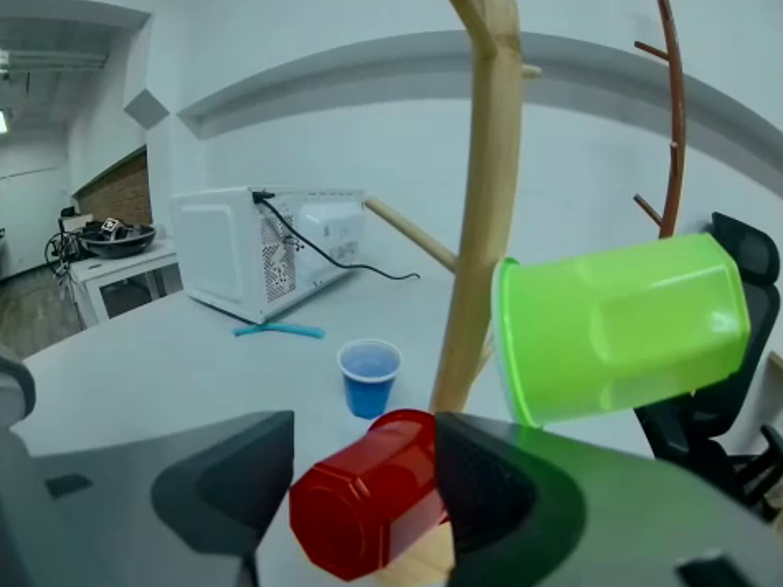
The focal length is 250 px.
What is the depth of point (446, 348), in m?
0.125
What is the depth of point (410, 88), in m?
0.700
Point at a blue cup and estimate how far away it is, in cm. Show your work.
Position in the image: (369, 364)
Edges: (351, 410), (375, 342)
Span in pixels = √((375 - 351)² + (410 - 342)²) = 72 px
Physical span ≈ 8.7 cm
Distance from the camera = focal length × physical span / span in pixels = 250 × 8.7 / 72 = 30.2 cm
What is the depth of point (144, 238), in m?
0.937
